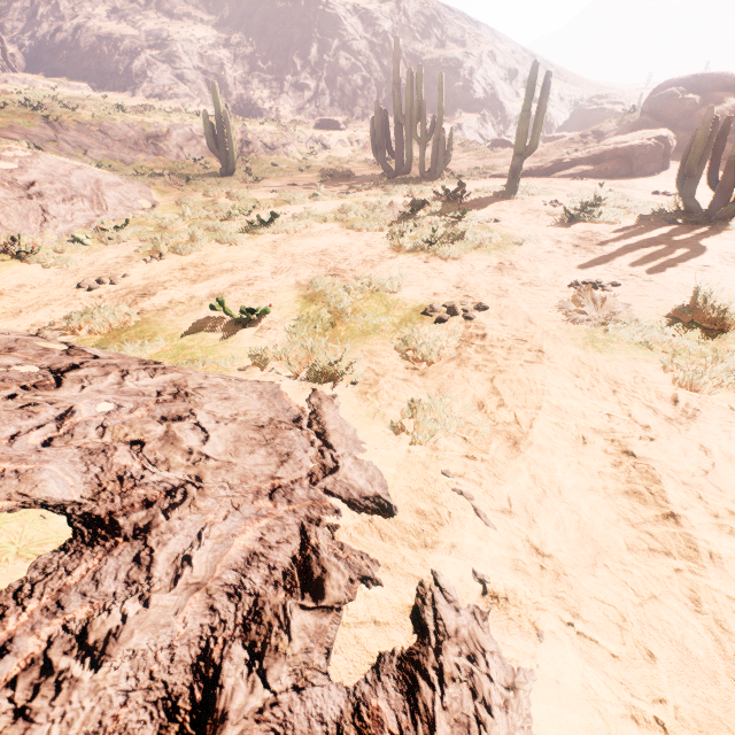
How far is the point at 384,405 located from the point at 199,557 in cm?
211

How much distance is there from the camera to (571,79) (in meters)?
56.5

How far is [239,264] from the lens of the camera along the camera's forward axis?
23.8ft

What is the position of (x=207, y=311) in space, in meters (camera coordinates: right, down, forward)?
(-2.31, -0.80, 5.31)

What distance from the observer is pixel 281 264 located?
7125 mm

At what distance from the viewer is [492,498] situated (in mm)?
2256

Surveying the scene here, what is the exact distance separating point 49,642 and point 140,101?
172 feet

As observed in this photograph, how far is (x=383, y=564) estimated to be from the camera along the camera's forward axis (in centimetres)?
162

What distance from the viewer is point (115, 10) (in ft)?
158

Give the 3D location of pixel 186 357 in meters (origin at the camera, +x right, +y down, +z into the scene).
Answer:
(-2.00, -0.11, 4.06)

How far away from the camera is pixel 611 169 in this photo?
14836 mm

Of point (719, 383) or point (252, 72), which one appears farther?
point (252, 72)

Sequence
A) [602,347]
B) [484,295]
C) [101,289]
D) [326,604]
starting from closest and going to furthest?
[326,604], [602,347], [484,295], [101,289]

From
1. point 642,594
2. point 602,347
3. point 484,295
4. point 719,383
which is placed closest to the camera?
point 642,594

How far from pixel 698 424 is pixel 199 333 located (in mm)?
5231

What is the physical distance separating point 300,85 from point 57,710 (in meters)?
54.4

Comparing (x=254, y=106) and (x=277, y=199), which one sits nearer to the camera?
(x=277, y=199)

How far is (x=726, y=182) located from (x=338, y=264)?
9.04m

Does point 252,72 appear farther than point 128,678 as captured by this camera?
Yes

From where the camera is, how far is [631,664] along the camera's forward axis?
155 centimetres

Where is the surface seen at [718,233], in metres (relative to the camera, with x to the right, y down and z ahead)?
(7.42, -2.83, 7.77)

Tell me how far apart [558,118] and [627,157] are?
37981 millimetres

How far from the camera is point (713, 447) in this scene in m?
2.71
